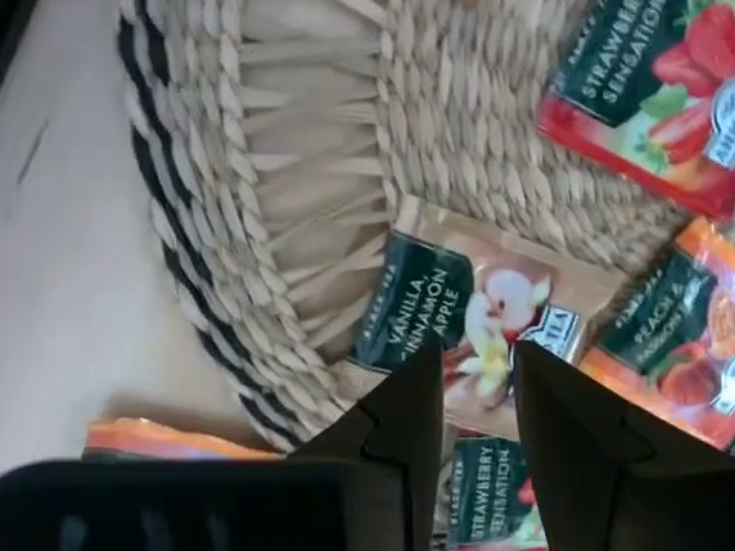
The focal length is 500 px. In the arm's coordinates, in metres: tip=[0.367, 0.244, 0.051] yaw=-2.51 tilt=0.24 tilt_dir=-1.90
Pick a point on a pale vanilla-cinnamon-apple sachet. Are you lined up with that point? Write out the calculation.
Pale vanilla-cinnamon-apple sachet: at (472, 314)
Where the gripper would land: (441, 313)
Gap right in the image ≈ 0.009 m
Gap up in the image ≈ -0.001 m
Image right, in the arm's axes = (cos(yaw), sin(yaw)) = (cos(-2.51), sin(-2.51)) = (-0.807, -0.590)
Image up, in the arm's axes = (-sin(yaw), cos(yaw)) = (0.590, -0.807)
Move = gap right * image right + gap up * image up = 0.009 * (-0.807, -0.590) + (-0.001) * (0.590, -0.807) = (-0.008, -0.005) m
New position = tip + move = (0.367, 0.244) + (-0.008, -0.005) = (0.359, 0.239) m
Distance to move = sqrt((-0.008)^2 + (-0.005)^2) = 0.009 m
Lined up (within 0.02 m)? 0.009 < 0.02, so yes
